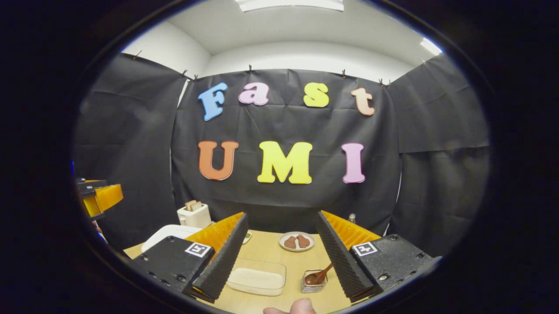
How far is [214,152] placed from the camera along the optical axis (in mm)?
948

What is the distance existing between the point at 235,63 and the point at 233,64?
0.079 feet

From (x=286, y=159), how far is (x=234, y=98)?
0.705m

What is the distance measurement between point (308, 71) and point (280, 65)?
310 millimetres

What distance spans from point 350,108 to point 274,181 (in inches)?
34.68

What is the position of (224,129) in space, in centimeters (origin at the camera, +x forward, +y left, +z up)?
(97.0, 42.2, 25.2)

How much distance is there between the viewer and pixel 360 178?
891 millimetres

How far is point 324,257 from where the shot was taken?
501 millimetres

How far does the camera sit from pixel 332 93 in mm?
1006

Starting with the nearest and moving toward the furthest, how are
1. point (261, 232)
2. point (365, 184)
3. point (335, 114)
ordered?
1. point (261, 232)
2. point (365, 184)
3. point (335, 114)

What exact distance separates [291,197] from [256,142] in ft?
1.616

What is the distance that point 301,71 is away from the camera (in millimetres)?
1041

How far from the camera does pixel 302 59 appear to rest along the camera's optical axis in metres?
1.125

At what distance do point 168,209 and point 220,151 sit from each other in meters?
0.671

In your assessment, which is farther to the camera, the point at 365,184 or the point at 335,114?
the point at 335,114

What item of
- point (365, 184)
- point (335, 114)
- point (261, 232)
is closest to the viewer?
point (261, 232)

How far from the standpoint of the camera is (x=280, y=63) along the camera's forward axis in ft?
3.670

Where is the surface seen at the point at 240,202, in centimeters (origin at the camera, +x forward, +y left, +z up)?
(91.9, 28.0, -33.9)

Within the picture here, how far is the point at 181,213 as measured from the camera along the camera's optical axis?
599 mm

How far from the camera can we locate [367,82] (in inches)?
39.29

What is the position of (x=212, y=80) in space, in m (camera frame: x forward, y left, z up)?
(0.926, 0.589, 0.782)

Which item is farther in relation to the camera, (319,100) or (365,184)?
(319,100)
